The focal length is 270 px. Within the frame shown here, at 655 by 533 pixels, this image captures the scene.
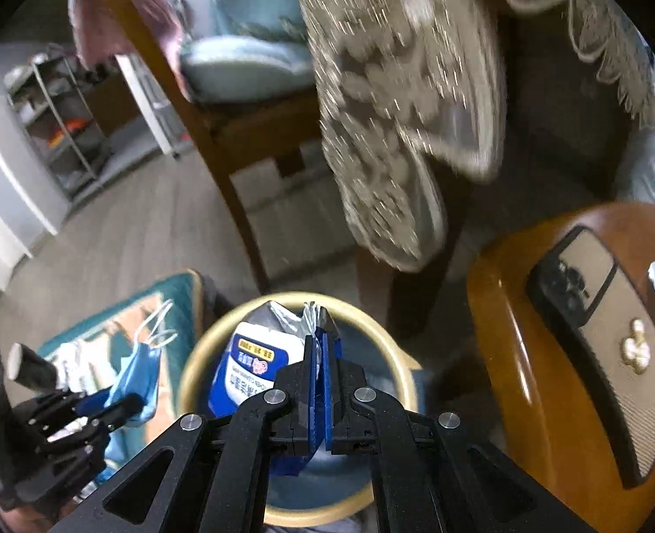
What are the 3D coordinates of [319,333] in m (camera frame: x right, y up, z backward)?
(-0.004, -0.032, -0.125)

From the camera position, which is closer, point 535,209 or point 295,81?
point 295,81

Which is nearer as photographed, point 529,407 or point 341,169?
point 529,407

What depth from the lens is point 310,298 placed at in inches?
12.18

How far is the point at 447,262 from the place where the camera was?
0.333 metres

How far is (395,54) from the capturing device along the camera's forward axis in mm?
104

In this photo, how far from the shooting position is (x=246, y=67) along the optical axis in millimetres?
232

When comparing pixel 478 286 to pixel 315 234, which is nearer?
pixel 478 286

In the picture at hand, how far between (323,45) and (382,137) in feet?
0.240

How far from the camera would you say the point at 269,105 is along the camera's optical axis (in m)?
0.331

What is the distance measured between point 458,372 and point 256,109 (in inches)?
16.48

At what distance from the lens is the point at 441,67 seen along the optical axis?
0.292 feet

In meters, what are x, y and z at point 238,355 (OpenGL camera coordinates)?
(-0.059, -0.059, -0.166)

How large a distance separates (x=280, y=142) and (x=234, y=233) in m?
0.476

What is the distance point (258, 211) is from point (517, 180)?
92.8 cm

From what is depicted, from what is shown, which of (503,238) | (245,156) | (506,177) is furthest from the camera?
(506,177)

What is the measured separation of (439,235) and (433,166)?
5.5 cm

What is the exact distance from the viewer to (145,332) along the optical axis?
347mm

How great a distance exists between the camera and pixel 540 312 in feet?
0.331

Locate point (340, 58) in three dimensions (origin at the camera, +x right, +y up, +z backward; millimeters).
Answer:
(8, 123, -125)

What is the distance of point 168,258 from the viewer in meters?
0.783

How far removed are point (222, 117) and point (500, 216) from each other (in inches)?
30.23

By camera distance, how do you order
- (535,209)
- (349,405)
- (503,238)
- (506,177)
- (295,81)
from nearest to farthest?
(349,405)
(503,238)
(295,81)
(535,209)
(506,177)
